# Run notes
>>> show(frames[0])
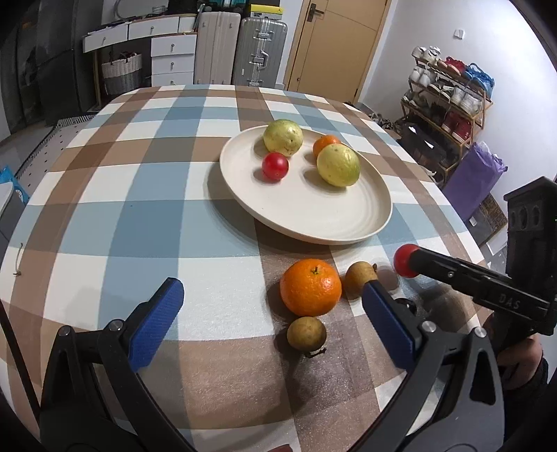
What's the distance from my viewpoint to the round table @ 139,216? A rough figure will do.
0.17 m.
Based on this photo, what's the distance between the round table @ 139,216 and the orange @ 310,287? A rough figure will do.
0.16 m.
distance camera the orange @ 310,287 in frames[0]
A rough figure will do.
0.13 m.
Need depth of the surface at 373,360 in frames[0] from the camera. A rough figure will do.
0.13 m.
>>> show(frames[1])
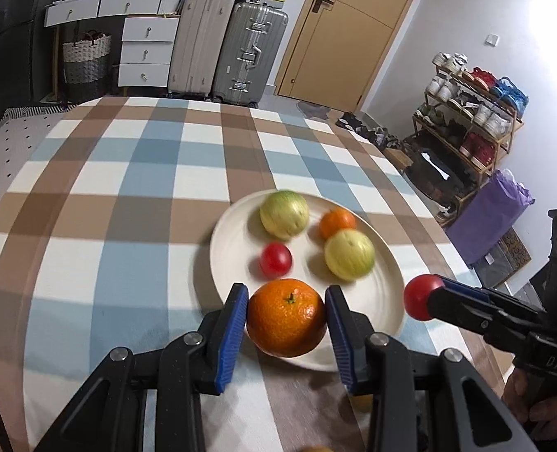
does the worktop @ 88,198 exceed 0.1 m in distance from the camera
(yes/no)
Yes.
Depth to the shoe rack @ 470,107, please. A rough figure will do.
1.05 m.
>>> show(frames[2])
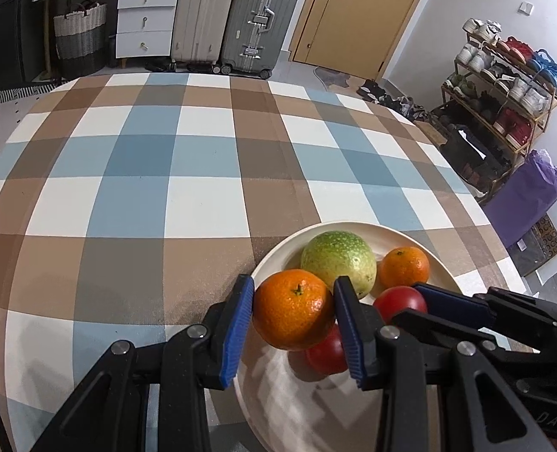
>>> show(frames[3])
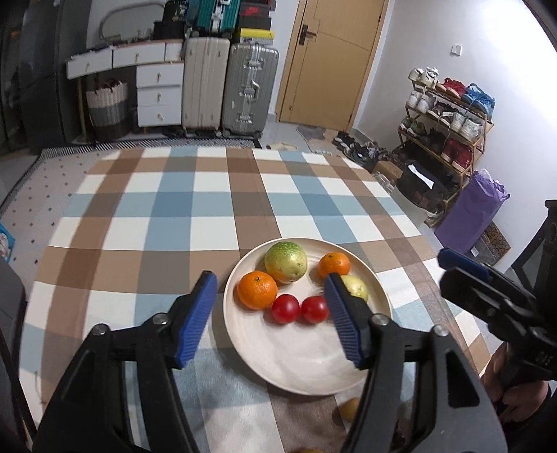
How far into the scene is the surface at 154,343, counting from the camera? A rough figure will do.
0.06 m.
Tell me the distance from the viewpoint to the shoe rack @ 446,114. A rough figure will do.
1.01 m.
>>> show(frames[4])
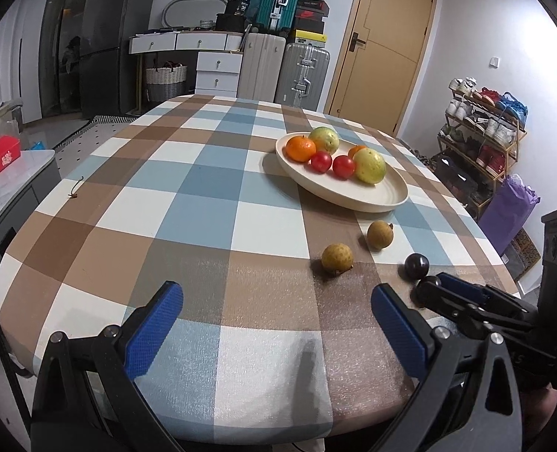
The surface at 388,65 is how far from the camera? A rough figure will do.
1.77 m.
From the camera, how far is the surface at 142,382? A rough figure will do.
0.09 m.
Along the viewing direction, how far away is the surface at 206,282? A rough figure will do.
0.15 m.
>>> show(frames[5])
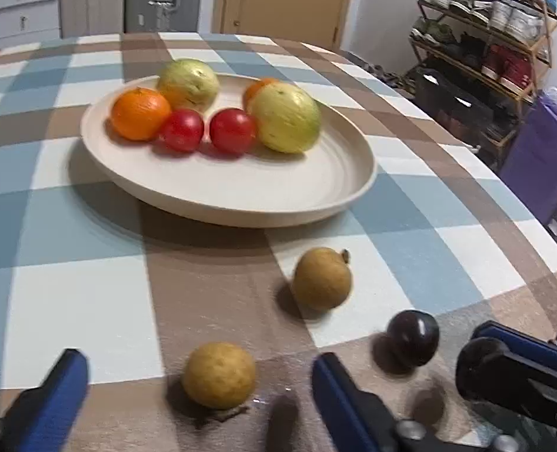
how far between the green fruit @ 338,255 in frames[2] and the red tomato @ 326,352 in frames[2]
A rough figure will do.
0.06 m.
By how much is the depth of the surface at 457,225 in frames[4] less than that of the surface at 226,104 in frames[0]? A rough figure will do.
0.08 m.
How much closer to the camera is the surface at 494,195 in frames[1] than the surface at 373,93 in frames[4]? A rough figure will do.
1.03 m.
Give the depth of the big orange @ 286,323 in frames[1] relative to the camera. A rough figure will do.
0.11 m.
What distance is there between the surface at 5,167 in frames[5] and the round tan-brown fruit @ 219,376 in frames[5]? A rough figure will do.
0.21 m.
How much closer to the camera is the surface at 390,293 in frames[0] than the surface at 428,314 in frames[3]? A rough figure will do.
0.10 m.
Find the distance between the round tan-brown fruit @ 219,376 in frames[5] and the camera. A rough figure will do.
0.11 m.
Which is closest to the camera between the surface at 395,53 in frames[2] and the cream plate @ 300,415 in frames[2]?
The cream plate @ 300,415 in frames[2].
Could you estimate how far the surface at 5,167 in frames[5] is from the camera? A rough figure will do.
0.19 m.
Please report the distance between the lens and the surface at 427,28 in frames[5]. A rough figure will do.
1.49 m.
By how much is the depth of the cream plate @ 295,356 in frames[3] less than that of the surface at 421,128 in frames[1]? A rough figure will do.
1.46 m.
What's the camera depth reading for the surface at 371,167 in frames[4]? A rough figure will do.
0.28 m.
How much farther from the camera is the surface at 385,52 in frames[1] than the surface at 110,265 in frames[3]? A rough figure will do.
1.69 m.
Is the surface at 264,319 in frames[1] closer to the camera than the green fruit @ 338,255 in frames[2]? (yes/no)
Yes.
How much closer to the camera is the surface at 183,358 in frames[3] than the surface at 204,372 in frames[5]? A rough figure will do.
0.04 m.
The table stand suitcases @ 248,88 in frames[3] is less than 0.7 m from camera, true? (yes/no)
No.
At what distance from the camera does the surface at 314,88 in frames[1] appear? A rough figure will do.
2.15 m.
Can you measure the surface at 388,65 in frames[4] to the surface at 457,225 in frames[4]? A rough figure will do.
2.42 m.
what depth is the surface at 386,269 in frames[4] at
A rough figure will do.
0.20 m.
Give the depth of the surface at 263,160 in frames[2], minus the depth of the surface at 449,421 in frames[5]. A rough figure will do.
0.12 m.
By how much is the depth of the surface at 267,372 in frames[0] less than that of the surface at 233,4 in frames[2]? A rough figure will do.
0.92 m.
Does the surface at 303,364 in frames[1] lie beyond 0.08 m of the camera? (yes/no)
Yes.
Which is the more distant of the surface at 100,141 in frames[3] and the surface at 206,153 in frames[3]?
The surface at 100,141 in frames[3].
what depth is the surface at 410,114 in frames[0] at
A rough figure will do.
1.41 m.
